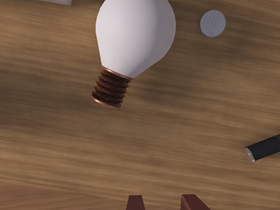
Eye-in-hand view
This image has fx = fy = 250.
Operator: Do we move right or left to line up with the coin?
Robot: right
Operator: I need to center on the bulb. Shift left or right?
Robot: left
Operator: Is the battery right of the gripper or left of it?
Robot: right
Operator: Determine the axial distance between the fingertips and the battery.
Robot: 10.0 centimeters
